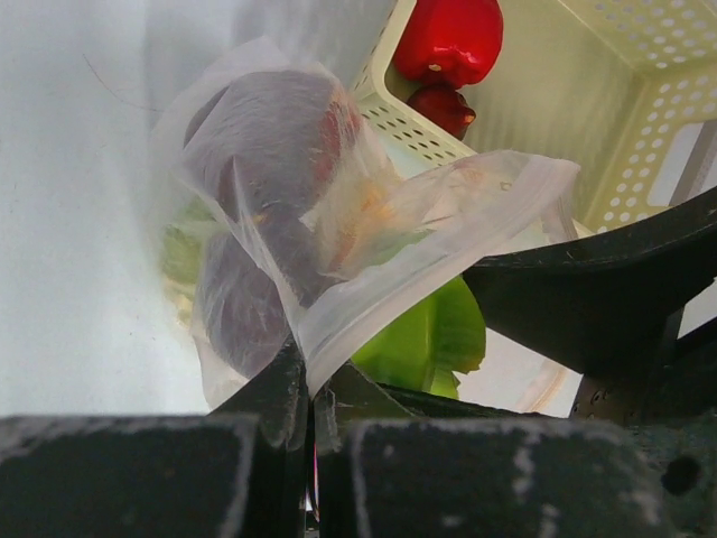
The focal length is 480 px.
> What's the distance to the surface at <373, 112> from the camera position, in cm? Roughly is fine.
33 centimeters
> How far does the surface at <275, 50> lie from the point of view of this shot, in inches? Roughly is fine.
14 inches
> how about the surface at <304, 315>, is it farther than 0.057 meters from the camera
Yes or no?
yes
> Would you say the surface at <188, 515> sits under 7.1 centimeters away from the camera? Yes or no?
yes
